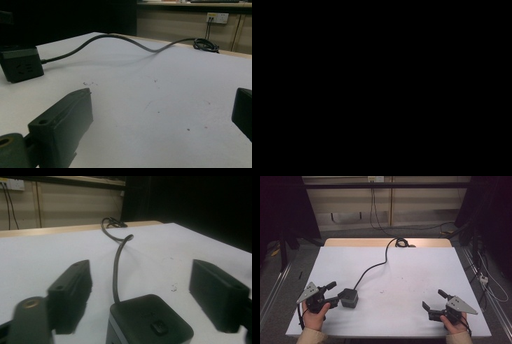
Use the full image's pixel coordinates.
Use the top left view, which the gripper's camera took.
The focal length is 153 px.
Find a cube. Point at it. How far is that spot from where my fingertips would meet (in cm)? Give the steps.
Where the fingertips would meet: pixel (160, 92), depth ≈ 11.2 cm
Cube: pixel (21, 64), depth ≈ 27.6 cm
Forward = object depth − fingertip depth = 27.6 − 11.2 = 16.4 cm
Right of the fingertips ≈ -24.0 cm
Down from the fingertips ≈ -4.1 cm
Distance = √(forward² + right² + down²) = √(16.4² + (-24.0)² + (-4.1)²) = 29.4 cm
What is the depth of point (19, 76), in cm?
28.1
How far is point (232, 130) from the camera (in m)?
0.179
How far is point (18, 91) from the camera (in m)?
0.259
